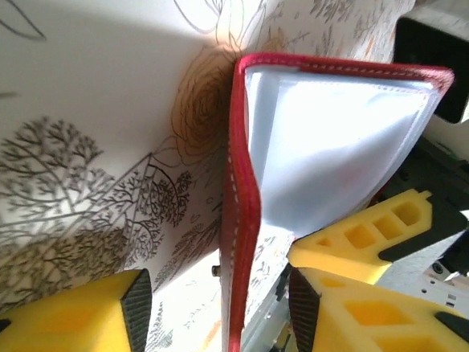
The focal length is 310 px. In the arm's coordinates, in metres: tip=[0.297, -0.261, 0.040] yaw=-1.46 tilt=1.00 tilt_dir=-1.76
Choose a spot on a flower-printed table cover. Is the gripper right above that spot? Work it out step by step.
Flower-printed table cover: pixel (93, 80)
Going straight down, the gripper lands at: (150, 239)
Error right in the image ≈ -0.005 m
Error up in the image ≈ 0.060 m
Image right, in the arm's axes = (cos(yaw), sin(yaw)) = (cos(-1.46), sin(-1.46)) = (0.111, -0.994)
Image up, in the arm's axes = (-sin(yaw), cos(yaw)) = (0.994, 0.111)
Move = error right · image right + error up · image up = -0.005 · (0.111, -0.994) + 0.060 · (0.994, 0.111) = (0.059, 0.012) m
Goal = tip + move = (0.297, -0.261) + (0.059, 0.012) = (0.356, -0.249) m
Length of the move = √(0.059² + 0.012²) = 0.060 m
Lined up (within 0.02 m)? 0.060 ≥ 0.02, so no
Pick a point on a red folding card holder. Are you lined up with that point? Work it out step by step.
Red folding card holder: pixel (409, 88)
Going straight down, the gripper lands at: (150, 239)
Error right in the image ≈ 0.082 m
Error up in the image ≈ 0.036 m
Image right, in the arm's axes = (cos(yaw), sin(yaw)) = (cos(-1.46), sin(-1.46)) = (0.111, -0.994)
Image up, in the arm's axes = (-sin(yaw), cos(yaw)) = (0.994, 0.111)
Move = error right · image right + error up · image up = 0.082 · (0.111, -0.994) + 0.036 · (0.994, 0.111) = (0.045, -0.078) m
Goal = tip + move = (0.297, -0.261) + (0.045, -0.078) = (0.342, -0.339) m
Length of the move = √(0.045² + (-0.078)²) = 0.090 m
Lined up (within 0.02 m)? 0.090 ≥ 0.02, so no
